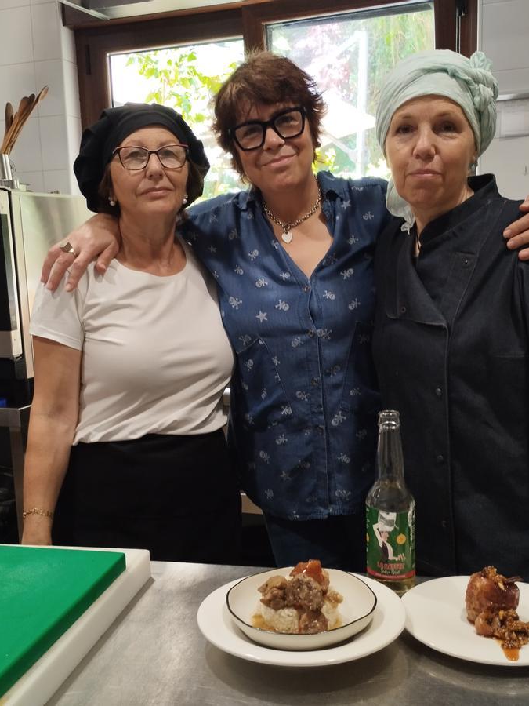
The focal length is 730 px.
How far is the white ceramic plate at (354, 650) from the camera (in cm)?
78.3
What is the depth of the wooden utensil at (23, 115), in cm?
241.8
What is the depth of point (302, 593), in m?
0.81
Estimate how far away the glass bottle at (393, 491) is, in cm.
92.7
